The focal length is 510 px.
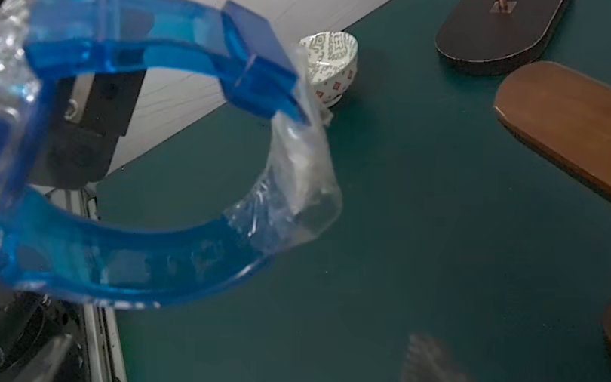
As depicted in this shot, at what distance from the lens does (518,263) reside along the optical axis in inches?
17.03

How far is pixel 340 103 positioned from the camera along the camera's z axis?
650 millimetres

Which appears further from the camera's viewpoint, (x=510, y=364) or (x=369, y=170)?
(x=369, y=170)

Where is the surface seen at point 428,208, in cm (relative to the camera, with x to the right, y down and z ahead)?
(10.8, 1.0, 49.4)

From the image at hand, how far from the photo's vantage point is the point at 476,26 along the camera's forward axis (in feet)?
2.104

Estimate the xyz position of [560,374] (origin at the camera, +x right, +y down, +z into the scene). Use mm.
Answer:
(155, 101, 373)

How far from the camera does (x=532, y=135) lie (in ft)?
0.976

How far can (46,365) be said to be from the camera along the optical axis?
86 millimetres

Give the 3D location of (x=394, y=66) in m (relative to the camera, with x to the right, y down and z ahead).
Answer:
(0.115, -0.155, 0.669)

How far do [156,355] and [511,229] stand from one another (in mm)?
314

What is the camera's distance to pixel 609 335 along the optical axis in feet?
1.203

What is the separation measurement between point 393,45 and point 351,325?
40.2 cm

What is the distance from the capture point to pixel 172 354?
46.3 centimetres

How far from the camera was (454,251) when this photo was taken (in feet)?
1.497

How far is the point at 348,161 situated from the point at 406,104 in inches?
4.00

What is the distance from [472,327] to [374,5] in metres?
0.555

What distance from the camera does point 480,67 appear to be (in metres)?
0.591

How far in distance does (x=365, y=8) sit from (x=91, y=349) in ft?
1.994

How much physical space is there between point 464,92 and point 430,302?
254mm

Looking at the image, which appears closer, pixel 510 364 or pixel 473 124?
pixel 510 364
